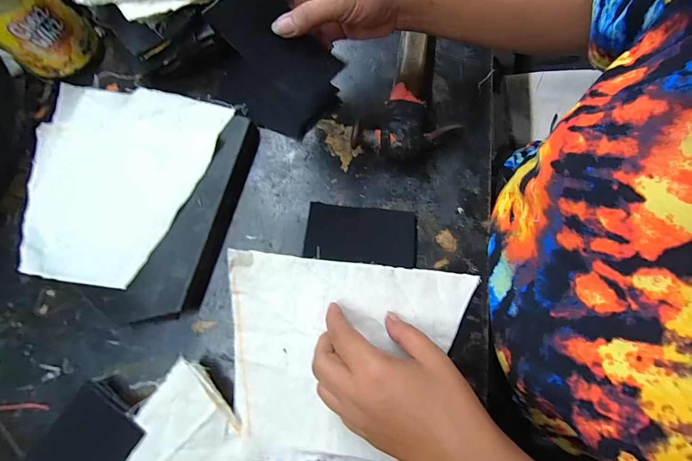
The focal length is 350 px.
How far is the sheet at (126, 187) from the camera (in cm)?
34.7
